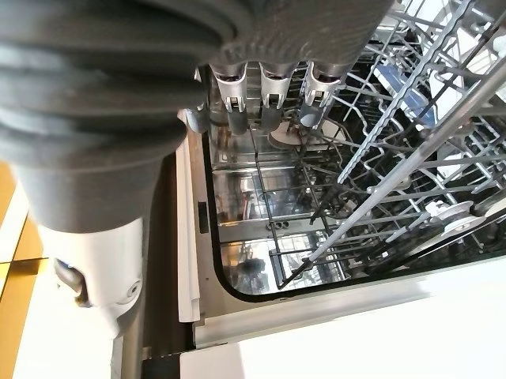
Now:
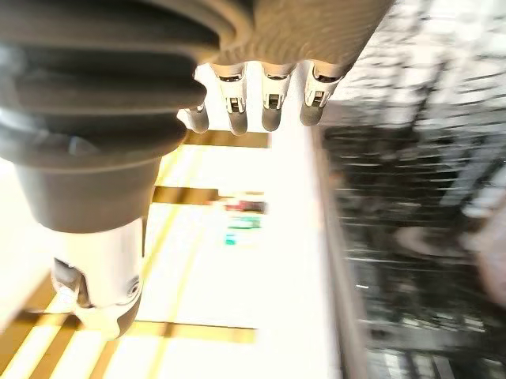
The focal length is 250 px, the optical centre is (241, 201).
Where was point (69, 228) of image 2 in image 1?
on the gripper
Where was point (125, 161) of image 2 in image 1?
on the gripper
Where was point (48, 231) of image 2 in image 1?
on the gripper
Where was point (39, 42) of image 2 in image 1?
on the gripper
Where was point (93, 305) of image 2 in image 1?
on the gripper
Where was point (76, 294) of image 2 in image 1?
on the gripper
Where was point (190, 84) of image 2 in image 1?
on the gripper
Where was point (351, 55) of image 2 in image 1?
on the gripper
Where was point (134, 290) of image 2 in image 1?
on the gripper
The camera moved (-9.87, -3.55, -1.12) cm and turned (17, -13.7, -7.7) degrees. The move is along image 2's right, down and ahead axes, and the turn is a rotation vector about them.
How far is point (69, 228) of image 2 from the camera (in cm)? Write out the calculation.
Same point in image 1: it moves with the camera, so can't triangulate
Estimated depth ≈ 7.8 cm
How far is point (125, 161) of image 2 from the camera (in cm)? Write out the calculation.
Same point in image 1: it moves with the camera, so can't triangulate
Estimated depth ≈ 6.4 cm
